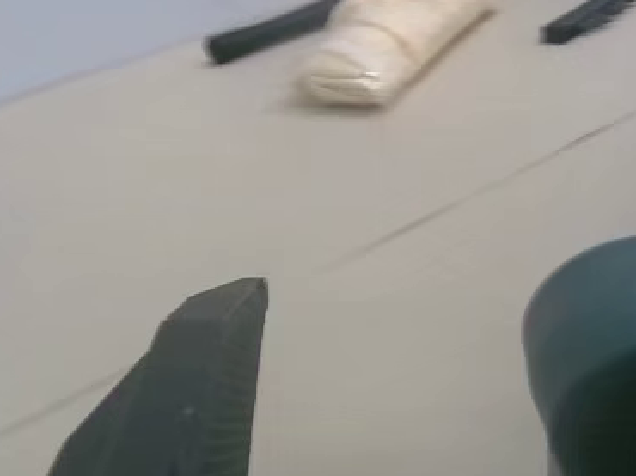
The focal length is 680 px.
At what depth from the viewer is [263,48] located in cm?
55.5

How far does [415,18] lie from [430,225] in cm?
19.2

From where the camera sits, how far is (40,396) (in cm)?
23.3

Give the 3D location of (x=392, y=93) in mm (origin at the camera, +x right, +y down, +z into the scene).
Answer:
(42, -81, 381)

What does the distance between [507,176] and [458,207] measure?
0.030m

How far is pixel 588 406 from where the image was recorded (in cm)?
6.6

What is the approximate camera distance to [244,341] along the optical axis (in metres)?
0.084

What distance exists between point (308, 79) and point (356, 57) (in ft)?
0.105

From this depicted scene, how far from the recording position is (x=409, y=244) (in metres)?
0.255

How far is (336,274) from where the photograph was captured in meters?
0.250

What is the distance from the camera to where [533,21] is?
45.4 cm

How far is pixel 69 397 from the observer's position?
22.9 cm

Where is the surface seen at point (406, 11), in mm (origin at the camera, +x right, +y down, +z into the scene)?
(54, -136, 409)

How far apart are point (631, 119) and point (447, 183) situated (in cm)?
9.3

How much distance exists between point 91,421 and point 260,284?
3.4 cm

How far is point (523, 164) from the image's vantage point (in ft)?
0.944

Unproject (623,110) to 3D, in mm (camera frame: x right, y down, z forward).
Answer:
(143, -60, 309)
